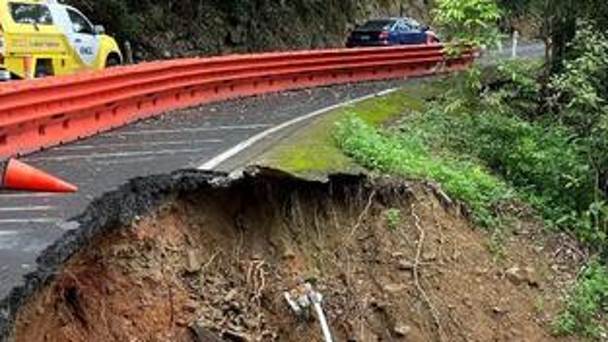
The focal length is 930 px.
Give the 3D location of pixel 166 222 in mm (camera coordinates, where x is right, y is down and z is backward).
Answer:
(-1227, 461, -8278)

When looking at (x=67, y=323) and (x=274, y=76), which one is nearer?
(x=67, y=323)

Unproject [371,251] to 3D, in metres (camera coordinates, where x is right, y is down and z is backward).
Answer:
(0.65, 0.78, -8.85)

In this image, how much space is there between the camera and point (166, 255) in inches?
316

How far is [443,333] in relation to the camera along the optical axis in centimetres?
850

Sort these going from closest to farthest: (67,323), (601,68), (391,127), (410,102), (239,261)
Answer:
(67,323) < (239,261) < (601,68) < (391,127) < (410,102)

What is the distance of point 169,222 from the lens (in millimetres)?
8324

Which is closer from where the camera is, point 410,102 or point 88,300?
point 88,300

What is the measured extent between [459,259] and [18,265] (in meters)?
4.44

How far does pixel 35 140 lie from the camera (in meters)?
10.8

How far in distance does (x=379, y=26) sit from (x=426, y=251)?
18.4 metres

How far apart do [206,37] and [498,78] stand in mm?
11589

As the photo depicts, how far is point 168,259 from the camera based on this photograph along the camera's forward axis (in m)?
8.03

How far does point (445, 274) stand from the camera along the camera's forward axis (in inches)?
347

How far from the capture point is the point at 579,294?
892 centimetres

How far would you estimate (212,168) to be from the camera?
8.97 meters

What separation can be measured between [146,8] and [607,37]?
15509 mm

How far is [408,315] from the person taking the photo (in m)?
8.58

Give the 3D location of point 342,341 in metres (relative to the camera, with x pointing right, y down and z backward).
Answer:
(0.36, 1.56, -8.41)

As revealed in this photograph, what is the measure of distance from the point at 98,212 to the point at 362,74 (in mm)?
15875

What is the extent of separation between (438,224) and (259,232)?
1803 mm

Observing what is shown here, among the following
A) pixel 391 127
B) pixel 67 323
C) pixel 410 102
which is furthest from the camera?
pixel 410 102
